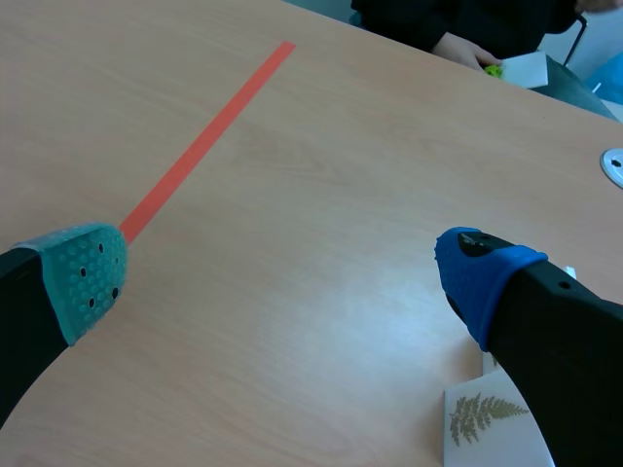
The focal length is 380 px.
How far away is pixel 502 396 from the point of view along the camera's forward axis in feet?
0.78

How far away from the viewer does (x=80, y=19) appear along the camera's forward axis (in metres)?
0.49

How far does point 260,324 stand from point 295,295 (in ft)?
0.13

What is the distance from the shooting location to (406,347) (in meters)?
0.33

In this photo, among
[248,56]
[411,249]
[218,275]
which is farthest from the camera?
[248,56]

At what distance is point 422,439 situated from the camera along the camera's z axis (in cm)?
29.5

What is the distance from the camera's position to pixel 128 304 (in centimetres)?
31.5

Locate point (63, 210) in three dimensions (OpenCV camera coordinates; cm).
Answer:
(-23.7, -2.0, 35.1)

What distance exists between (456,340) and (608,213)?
268 mm

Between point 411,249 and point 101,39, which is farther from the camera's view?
point 101,39

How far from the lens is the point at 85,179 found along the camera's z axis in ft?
1.22

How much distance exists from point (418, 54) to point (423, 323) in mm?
403

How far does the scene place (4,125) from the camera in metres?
0.39

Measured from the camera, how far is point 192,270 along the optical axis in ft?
1.11

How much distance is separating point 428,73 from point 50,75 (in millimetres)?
479

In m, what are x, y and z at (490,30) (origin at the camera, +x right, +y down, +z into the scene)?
(0.309, -0.361, 0.675)

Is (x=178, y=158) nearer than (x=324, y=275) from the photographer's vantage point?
No

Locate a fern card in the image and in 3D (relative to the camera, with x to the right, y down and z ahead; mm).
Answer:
[487, 419], at (110, 123, 245)
